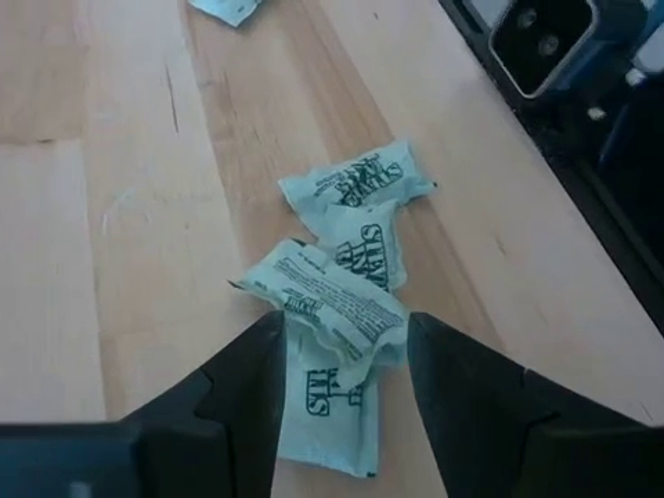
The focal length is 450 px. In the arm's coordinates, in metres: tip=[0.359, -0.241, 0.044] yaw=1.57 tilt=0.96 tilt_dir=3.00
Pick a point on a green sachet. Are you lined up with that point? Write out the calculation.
Green sachet: at (327, 307)
Going straight down, the gripper lands at: (336, 351)
Error right in the image ≈ -0.002 m
Error up in the image ≈ 0.012 m
Image right, in the arm's axes = (cos(yaw), sin(yaw)) = (cos(1.57), sin(1.57)) = (0.001, 1.000)
Image up, in the arm's axes = (-sin(yaw), cos(yaw)) = (-1.000, 0.001)
Move = error right * image right + error up * image up = -0.002 * (0.001, 1.000) + 0.012 * (-1.000, 0.001) = (-0.012, -0.002) m
Goal = tip + move = (0.359, -0.241) + (-0.012, -0.002) = (0.347, -0.243) m
Length of the move = sqrt((-0.012)^2 + (-0.002)^2) = 0.012 m
Lined up (within 0.02 m)? 0.012 < 0.02, so yes
